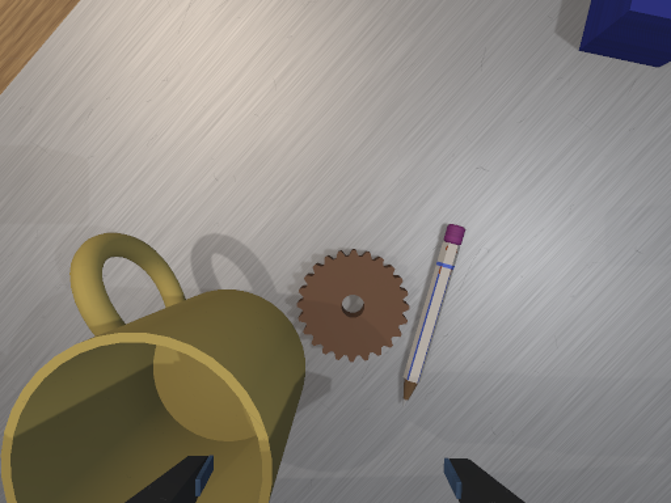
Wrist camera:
What distance separates the mug at pixel (156,393) from the camera? around 9.2 inches
what is distance of the pencil at pixel (433,308) to the camera around 8.8 inches
Need depth of the gear at pixel (354,325) from the camera. around 8.6 inches
How far is the gear at pixel (354,325) from the pencil at pixel (433,308)? around 1.6 inches
Quick check: how far is the spot at pixel (189,157) from the mug at pixel (156,393)? around 4.9 inches
depth of the spot at pixel (3,26) around 9.3 inches
